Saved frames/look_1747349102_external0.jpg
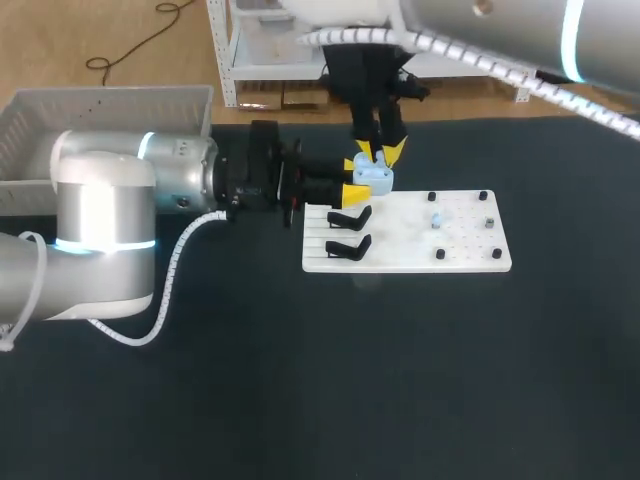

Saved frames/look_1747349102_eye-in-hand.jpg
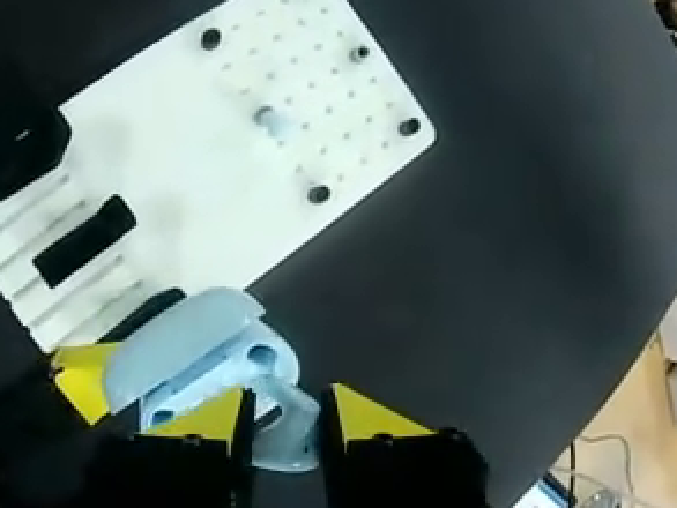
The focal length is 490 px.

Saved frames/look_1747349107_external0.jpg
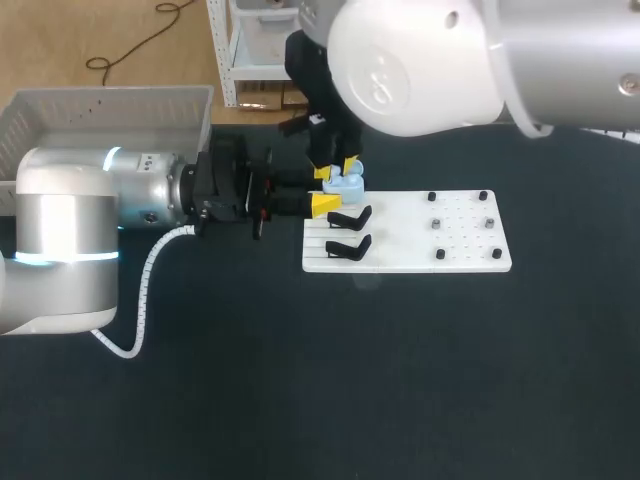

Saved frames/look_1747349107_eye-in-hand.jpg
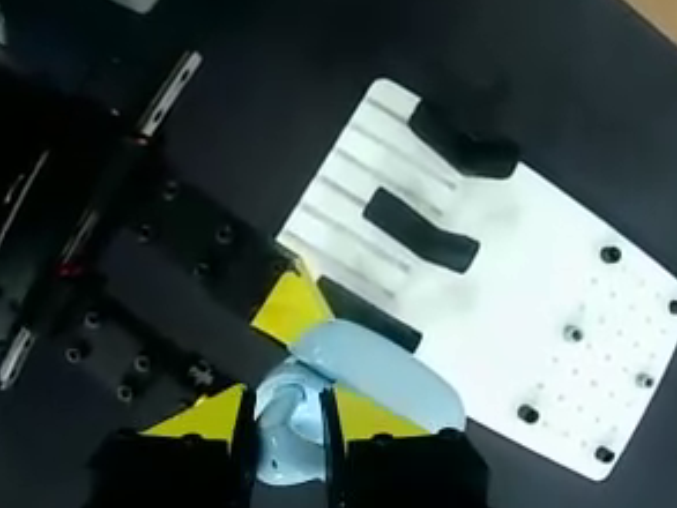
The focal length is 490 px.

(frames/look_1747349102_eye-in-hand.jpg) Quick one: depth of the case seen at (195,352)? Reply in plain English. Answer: It's 11.7 centimeters away.
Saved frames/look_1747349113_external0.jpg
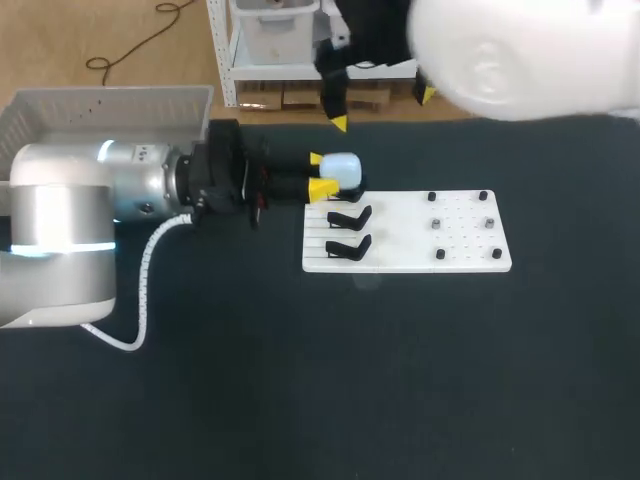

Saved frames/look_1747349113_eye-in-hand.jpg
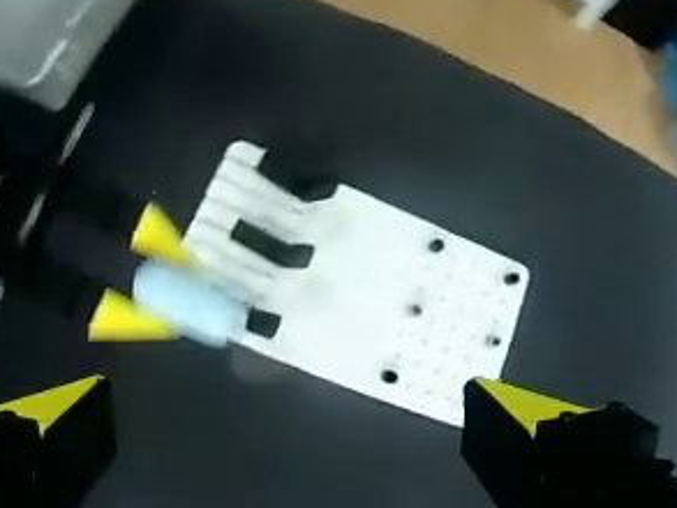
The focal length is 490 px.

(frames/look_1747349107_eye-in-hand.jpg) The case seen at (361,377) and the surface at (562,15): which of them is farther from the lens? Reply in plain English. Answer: The surface at (562,15) is farther.
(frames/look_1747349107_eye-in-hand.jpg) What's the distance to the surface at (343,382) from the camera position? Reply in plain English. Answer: The camera is 11.9 centimeters from the surface at (343,382).
